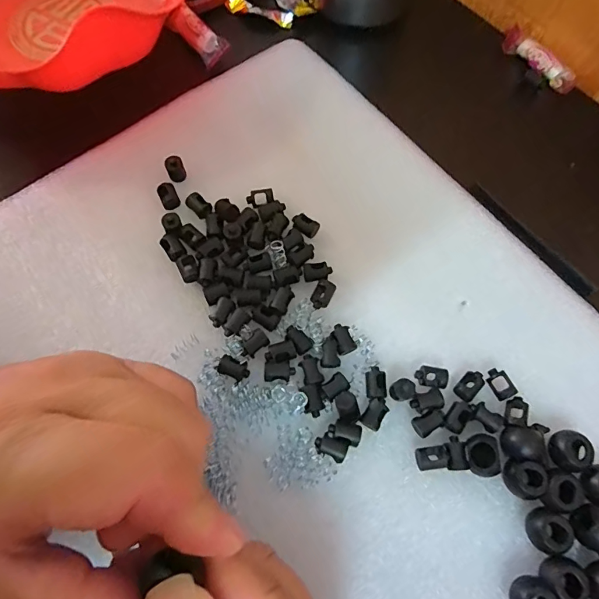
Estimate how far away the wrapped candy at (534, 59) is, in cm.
29.2
